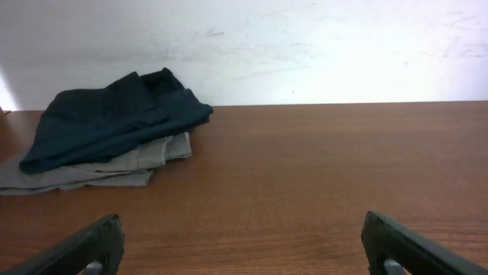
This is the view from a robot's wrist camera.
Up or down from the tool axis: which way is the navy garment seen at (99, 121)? The gripper should go down.
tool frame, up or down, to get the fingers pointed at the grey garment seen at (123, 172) It's down in the gripper's frame.
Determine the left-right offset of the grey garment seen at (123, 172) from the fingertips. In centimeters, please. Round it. My estimate is 17 cm to the left.
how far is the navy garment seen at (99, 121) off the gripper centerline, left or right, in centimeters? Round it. Should be 25 cm to the left.
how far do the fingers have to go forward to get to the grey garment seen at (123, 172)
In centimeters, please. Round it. I'd say 22 cm.
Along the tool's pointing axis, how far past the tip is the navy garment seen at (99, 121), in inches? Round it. 13 in from the fingertips.
